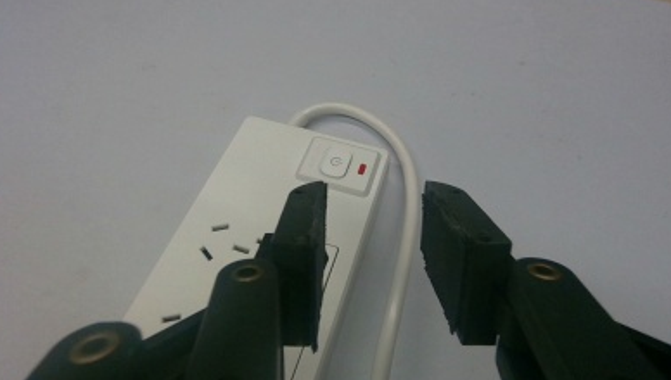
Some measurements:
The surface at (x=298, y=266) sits 2.9 in from the camera.
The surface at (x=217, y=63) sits 10.9 in from the camera.
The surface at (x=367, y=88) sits 10.2 in from the camera.
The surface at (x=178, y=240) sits 7.0 in from the camera.
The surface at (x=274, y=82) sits 10.4 in from the camera.
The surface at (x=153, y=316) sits 6.3 in from the camera.
